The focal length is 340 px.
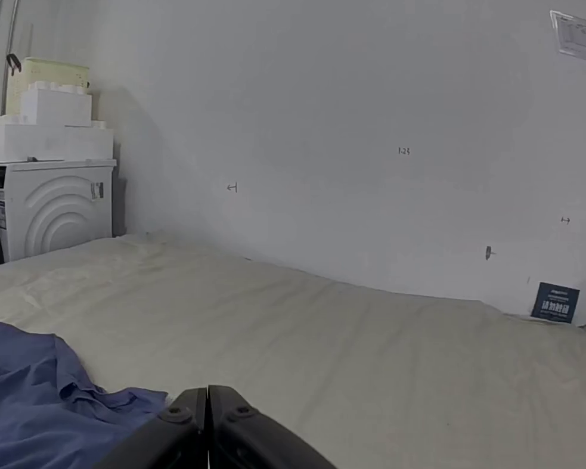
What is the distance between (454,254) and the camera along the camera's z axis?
107.7cm

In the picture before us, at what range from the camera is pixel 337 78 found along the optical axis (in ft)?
3.705

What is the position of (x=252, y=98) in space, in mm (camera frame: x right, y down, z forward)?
(-140, -531, 1247)

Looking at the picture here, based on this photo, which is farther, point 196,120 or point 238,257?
point 196,120

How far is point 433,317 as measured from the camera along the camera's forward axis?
35.15 inches

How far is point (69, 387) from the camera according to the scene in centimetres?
38.3

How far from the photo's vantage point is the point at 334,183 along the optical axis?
1.193 metres

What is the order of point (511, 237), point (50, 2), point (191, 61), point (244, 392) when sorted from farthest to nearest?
point (50, 2) > point (191, 61) > point (511, 237) > point (244, 392)

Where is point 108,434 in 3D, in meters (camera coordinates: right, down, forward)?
(-0.222, 0.260, 0.337)

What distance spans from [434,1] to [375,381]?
1.180m

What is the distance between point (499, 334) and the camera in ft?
2.651

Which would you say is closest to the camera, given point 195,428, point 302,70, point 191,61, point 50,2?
point 195,428

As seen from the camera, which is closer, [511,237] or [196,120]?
[511,237]

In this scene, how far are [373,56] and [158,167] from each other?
103.3cm

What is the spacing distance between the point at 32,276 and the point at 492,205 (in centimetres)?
143.1

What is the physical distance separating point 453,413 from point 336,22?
3.982ft

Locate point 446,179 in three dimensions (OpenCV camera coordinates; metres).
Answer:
(0.511, -0.179, 1.057)

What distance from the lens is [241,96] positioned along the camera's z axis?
4.137 feet

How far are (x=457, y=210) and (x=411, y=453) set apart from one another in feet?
2.750

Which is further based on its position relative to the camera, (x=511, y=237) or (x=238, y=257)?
(x=238, y=257)

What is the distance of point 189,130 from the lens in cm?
136.7

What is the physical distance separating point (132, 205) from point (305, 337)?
4.020ft

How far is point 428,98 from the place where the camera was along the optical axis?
103.5 cm
